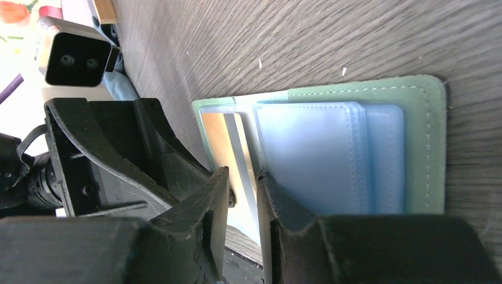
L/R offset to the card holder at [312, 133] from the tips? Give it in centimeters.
2.8 cm right or so.
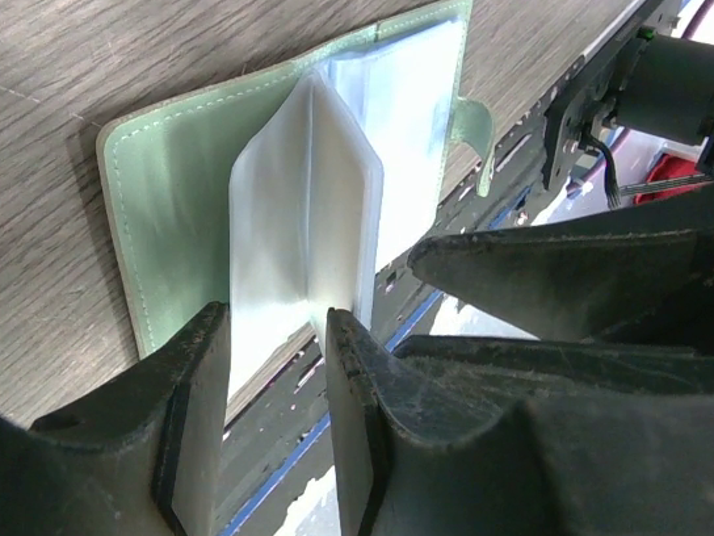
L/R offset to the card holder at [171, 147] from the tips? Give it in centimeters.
2.5 cm left or so.
